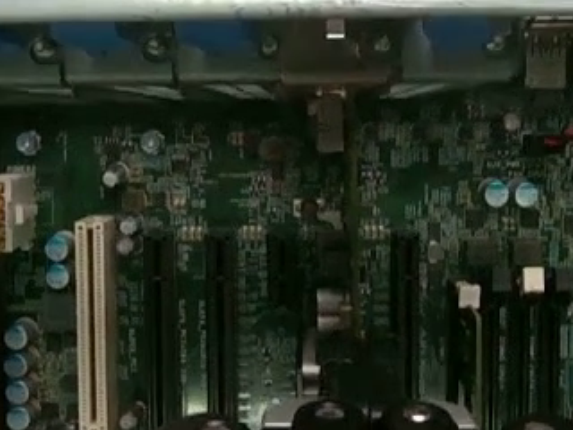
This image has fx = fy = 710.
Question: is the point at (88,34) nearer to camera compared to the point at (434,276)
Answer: Yes

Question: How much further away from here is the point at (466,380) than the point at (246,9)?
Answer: 15.0cm

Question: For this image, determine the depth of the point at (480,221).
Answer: 23.5cm

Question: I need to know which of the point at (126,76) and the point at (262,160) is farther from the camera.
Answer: The point at (262,160)

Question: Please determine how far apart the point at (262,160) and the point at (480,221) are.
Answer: 7.6cm

